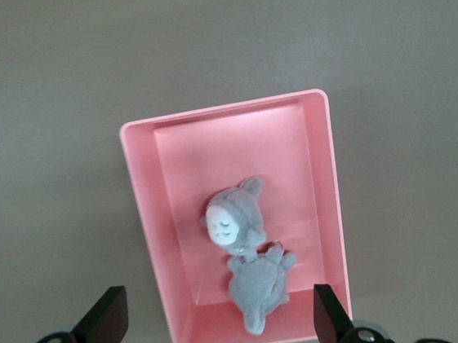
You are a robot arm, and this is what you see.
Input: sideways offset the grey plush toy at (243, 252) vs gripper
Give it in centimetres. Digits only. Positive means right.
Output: +1.7
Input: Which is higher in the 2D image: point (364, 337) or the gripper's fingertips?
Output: the gripper's fingertips
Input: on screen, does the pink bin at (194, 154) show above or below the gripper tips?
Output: above
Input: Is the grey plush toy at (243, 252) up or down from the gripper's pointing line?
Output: down
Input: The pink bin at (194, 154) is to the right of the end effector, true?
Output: nope
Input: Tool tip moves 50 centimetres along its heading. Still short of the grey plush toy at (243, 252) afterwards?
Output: nope
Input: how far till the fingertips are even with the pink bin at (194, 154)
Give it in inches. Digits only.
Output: 12.4
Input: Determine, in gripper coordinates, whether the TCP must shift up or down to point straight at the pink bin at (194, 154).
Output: up
